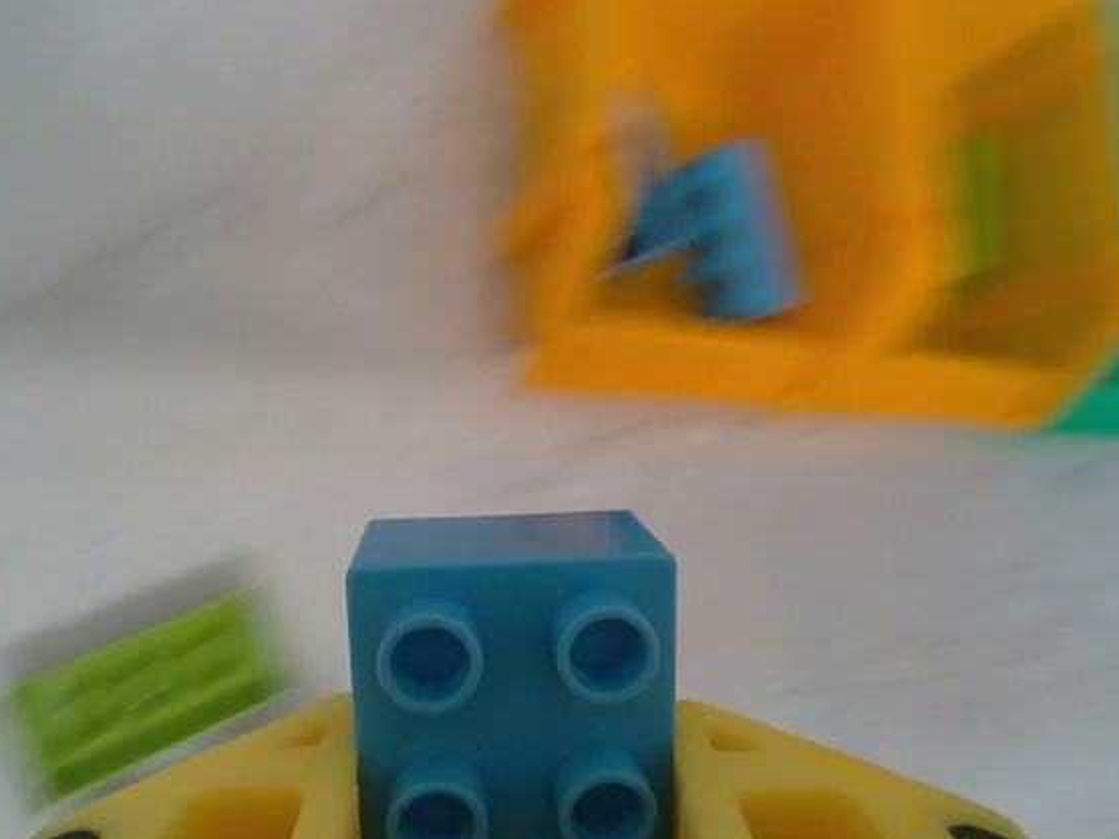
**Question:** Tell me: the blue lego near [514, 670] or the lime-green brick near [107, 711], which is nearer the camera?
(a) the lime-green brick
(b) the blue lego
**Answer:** (b)

